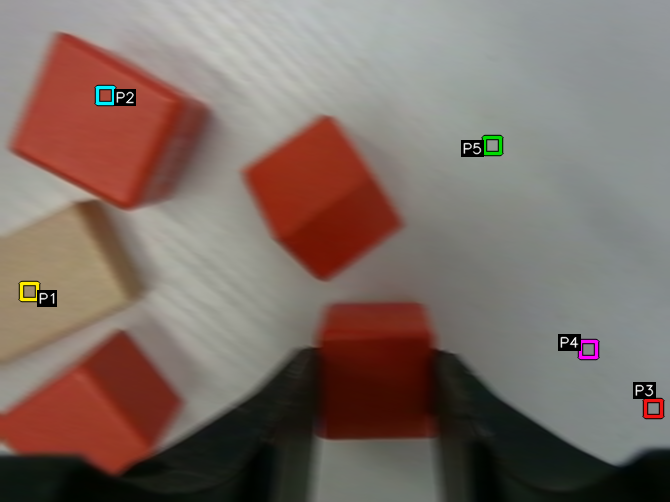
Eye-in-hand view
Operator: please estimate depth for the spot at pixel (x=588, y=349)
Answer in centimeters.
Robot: 17.2 centimeters
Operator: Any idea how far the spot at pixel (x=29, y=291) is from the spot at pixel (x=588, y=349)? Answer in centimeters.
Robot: 16.3 centimeters
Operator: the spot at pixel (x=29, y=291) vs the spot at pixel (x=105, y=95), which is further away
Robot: the spot at pixel (x=29, y=291)
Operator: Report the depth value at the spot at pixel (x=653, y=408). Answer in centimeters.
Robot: 17.6 centimeters
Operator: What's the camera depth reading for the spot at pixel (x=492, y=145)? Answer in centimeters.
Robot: 16.1 centimeters
